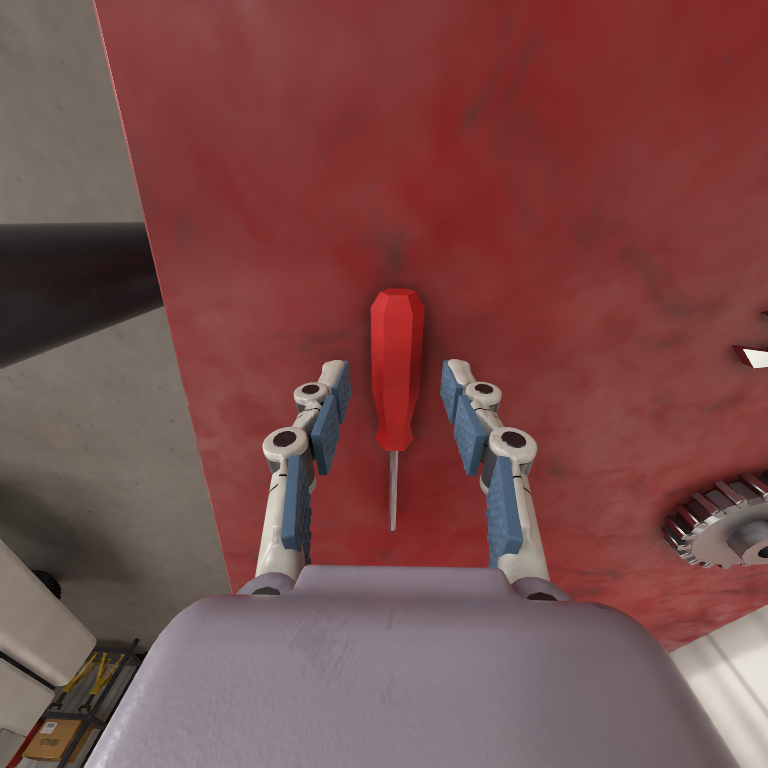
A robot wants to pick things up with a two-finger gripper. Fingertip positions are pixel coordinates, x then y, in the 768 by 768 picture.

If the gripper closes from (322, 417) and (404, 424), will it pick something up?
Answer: No

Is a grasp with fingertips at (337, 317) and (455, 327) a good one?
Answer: Yes

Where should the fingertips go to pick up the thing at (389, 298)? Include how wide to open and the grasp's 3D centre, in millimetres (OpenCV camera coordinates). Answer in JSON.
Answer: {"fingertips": [[354, 370], [436, 371]], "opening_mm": 51, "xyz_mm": [7, -8, 170]}

